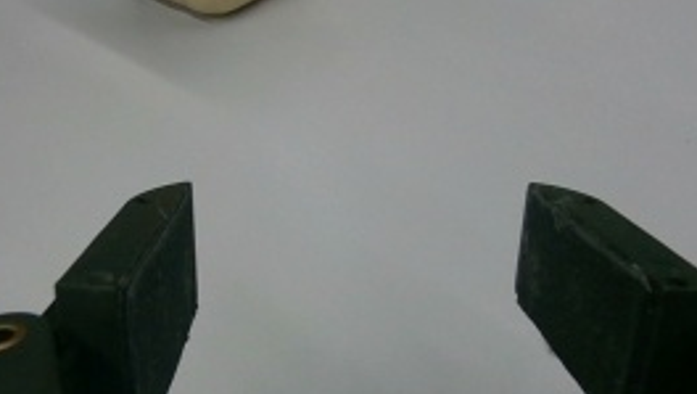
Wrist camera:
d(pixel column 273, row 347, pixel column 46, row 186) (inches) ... 4.8
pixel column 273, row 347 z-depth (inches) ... 7.2
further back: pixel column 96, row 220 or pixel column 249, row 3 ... pixel column 249, row 3
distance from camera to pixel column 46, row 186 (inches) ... 9.0
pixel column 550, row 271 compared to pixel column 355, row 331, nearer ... pixel column 550, row 271
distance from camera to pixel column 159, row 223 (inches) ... 3.2
